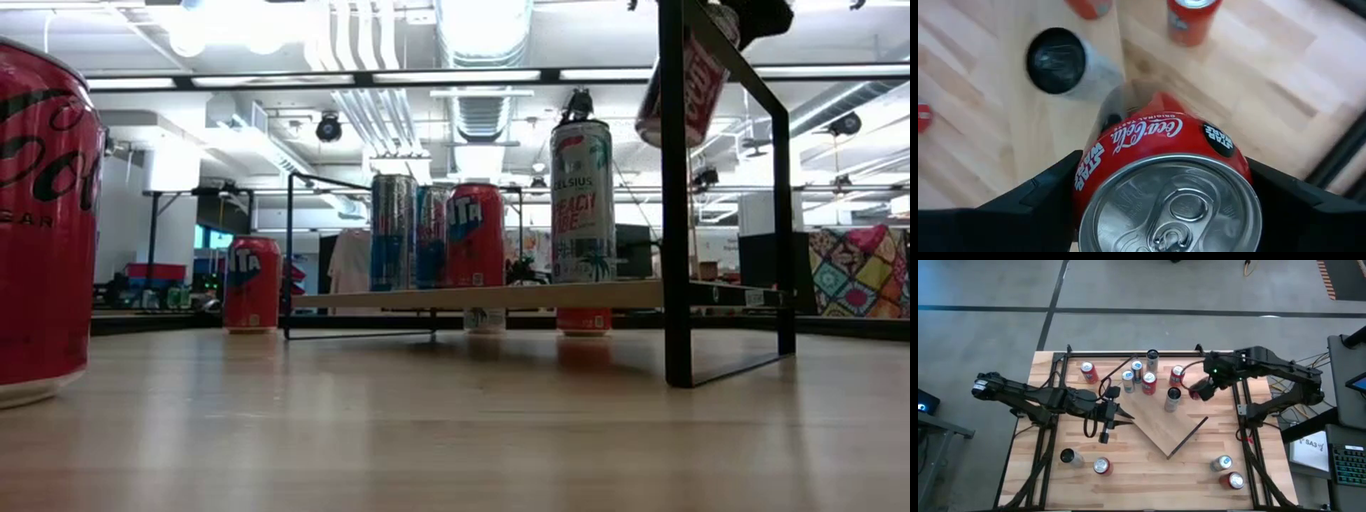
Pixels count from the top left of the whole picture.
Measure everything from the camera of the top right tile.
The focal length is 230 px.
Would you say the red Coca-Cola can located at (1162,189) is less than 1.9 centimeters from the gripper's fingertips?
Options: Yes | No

No

